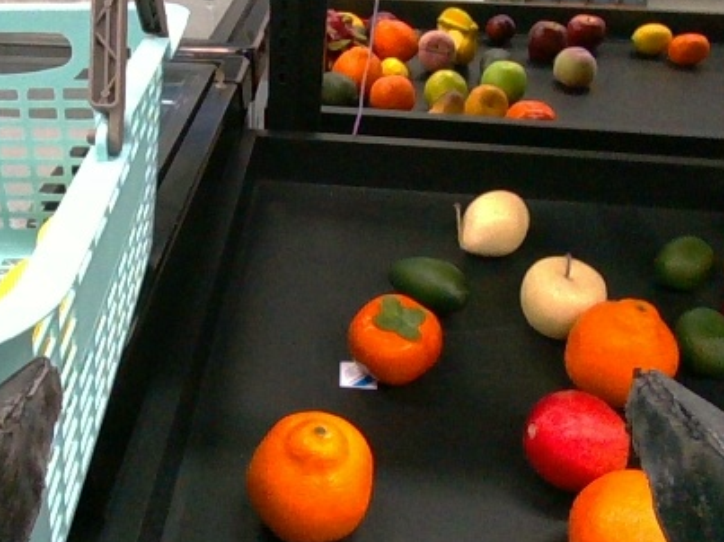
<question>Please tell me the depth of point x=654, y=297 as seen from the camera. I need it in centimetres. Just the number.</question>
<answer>84.2</answer>
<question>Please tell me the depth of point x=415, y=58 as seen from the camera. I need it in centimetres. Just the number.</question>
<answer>145.1</answer>
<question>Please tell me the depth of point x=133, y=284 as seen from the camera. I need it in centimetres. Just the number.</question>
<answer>45.8</answer>
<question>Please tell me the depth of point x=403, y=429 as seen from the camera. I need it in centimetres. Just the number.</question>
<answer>63.8</answer>
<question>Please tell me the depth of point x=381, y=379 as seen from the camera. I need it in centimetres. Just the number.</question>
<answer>67.0</answer>
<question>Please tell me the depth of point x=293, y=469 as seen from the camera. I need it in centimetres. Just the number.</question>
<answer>50.0</answer>
